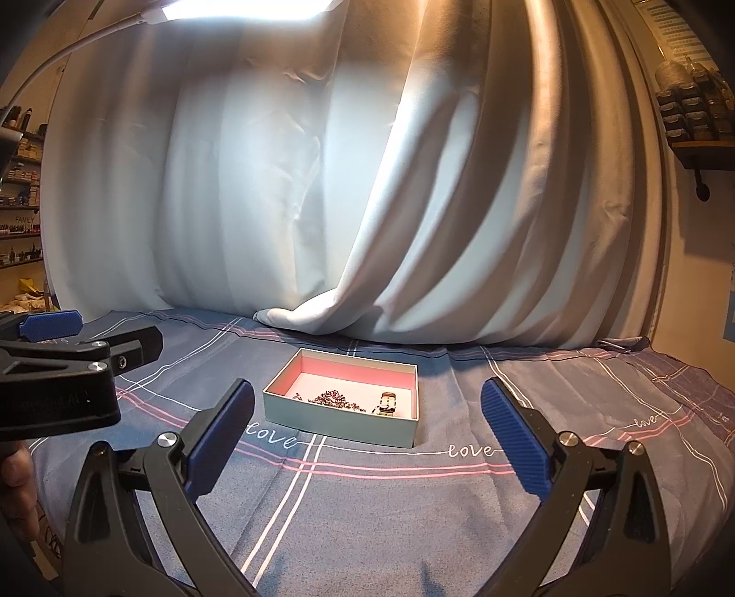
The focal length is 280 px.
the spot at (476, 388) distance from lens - 461 mm
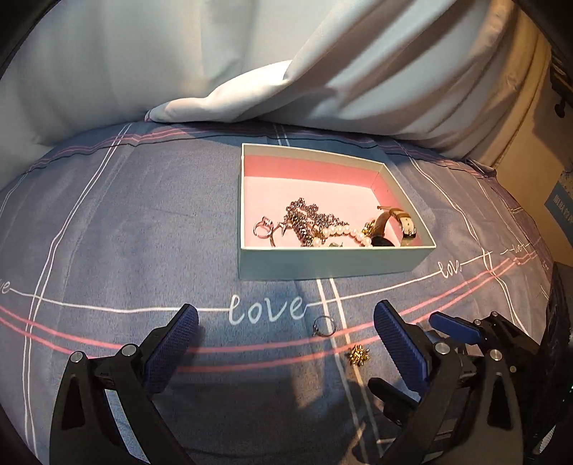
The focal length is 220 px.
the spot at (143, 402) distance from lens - 41 mm
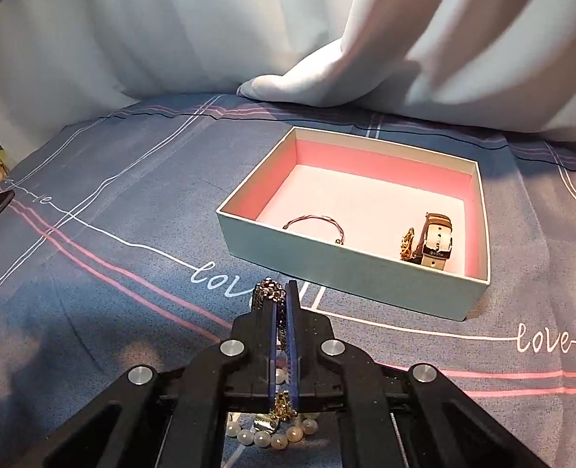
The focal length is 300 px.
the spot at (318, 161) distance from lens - 328 mm
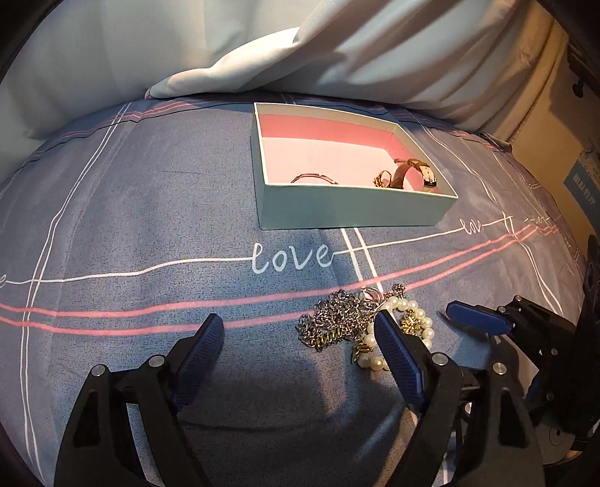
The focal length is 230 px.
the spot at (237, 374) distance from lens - 116 mm
